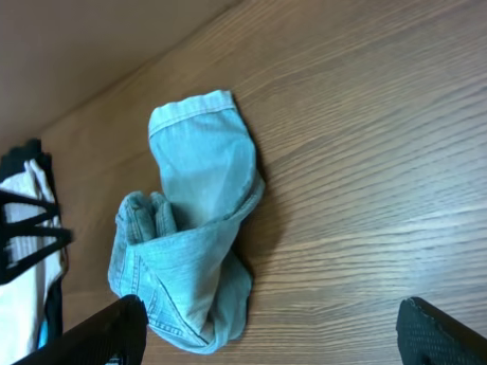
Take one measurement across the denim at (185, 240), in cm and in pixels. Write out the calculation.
Physical size ≈ 32.4 cm
Opposite edges: (171, 343), (205, 95)
Size in the image = √((205 - 171)² + (343 - 95)²) = 250 px
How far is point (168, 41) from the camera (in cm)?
58.0
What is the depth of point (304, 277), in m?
0.401
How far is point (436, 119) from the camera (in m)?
0.352
